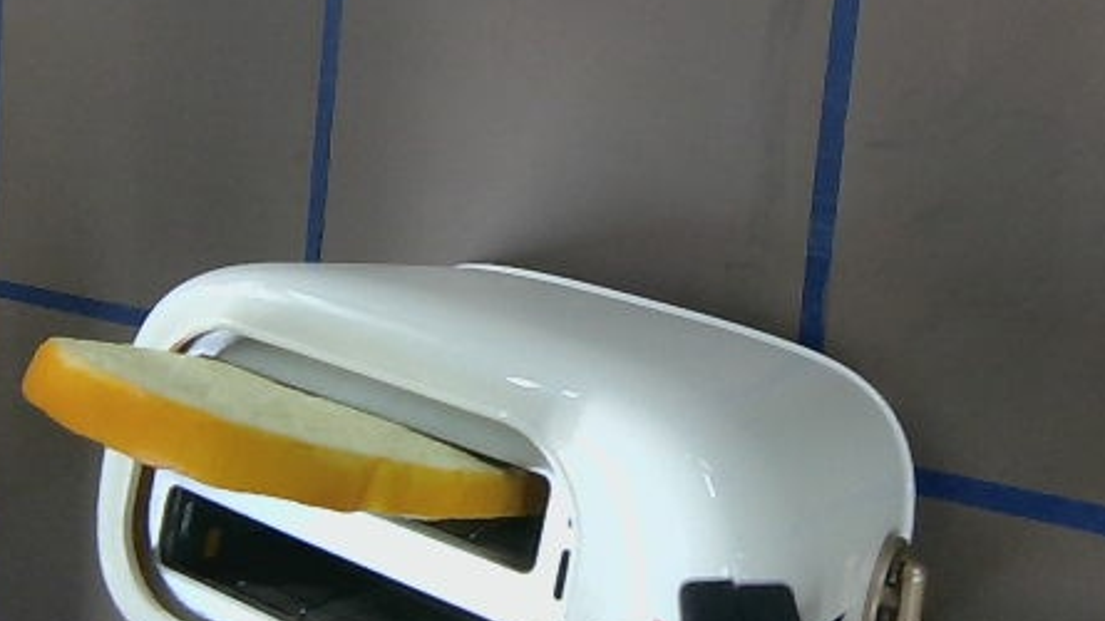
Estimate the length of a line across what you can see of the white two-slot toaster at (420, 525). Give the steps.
Real span ≈ 26.2 cm
Edges: (98, 525), (910, 525)
Span in pixels = 910 − 98 = 812 px
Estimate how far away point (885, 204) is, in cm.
42.0
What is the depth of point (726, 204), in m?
0.448
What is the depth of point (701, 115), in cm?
45.2
